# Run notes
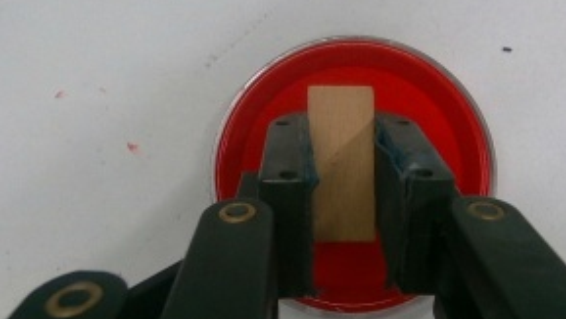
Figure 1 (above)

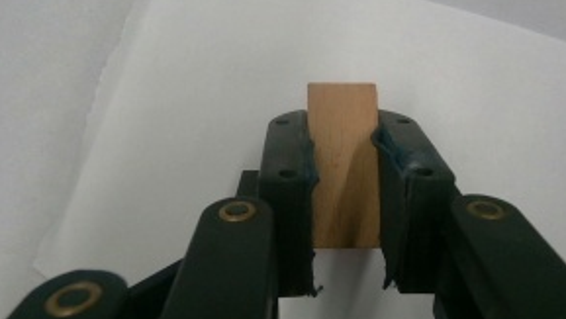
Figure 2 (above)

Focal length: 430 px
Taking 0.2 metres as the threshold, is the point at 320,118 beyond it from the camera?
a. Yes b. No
b. No

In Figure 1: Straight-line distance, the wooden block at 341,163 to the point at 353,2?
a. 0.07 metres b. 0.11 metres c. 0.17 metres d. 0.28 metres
a. 0.07 metres

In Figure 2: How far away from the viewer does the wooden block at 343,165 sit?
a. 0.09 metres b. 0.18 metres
a. 0.09 metres

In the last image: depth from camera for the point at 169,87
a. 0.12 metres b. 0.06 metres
a. 0.12 metres

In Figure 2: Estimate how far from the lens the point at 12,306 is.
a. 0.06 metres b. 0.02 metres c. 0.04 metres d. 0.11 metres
d. 0.11 metres

